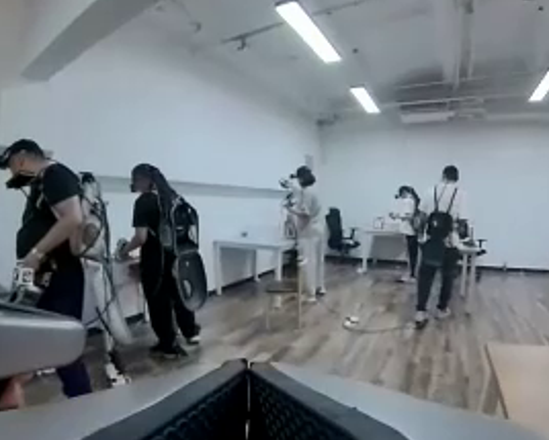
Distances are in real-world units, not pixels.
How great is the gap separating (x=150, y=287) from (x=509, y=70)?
5501mm

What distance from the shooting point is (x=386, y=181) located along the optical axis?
5.308 meters

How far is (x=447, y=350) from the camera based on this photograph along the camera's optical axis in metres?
2.310

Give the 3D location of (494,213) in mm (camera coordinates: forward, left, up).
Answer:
(4565, -3646, 79)

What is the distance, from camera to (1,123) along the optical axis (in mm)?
1468

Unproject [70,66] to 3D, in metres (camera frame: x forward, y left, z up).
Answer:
(1.827, 1.476, 1.121)

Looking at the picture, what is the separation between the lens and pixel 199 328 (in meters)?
2.450

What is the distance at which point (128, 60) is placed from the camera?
88.27 inches

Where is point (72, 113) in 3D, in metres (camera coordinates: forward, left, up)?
(1.901, 1.458, 0.772)

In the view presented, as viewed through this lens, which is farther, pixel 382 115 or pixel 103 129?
pixel 382 115

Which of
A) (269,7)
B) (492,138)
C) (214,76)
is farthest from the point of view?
(492,138)

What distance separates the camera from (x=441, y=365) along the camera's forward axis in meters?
2.096

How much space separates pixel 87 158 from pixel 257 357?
1.995 meters

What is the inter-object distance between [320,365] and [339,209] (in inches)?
151.80

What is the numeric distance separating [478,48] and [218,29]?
333.1cm

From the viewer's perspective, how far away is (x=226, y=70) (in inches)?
131.59

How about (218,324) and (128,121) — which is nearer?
(128,121)

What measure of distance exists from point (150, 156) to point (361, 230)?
3.737 metres

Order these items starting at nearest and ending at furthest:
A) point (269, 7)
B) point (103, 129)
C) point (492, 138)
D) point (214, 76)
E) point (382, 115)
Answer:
point (103, 129)
point (269, 7)
point (214, 76)
point (492, 138)
point (382, 115)

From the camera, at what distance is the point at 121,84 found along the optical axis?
2234mm

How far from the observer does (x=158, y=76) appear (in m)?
2.541

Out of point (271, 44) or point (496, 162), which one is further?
point (496, 162)

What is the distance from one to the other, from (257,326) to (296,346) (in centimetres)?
50.7
